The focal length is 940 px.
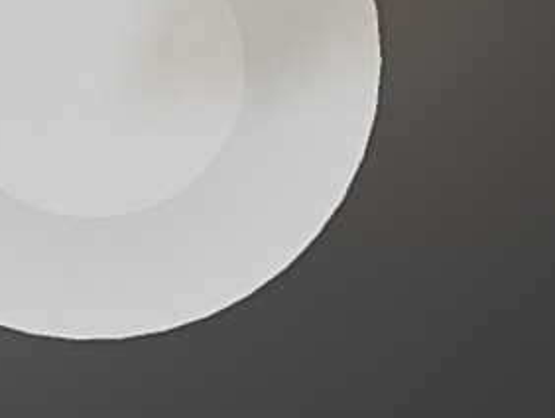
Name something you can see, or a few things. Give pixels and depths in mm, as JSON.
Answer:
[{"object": "plate", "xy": [85, 52], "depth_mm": 231}]

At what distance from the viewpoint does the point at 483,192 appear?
269 millimetres

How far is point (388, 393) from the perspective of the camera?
29.4cm

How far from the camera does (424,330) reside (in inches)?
11.26

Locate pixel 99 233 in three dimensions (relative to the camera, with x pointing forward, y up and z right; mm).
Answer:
(250, -7, -48)

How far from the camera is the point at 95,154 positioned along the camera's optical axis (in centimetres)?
24.2

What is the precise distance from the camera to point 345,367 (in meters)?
0.288

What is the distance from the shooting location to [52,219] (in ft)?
0.812

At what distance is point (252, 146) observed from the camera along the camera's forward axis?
245 mm

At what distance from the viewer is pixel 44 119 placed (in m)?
0.236
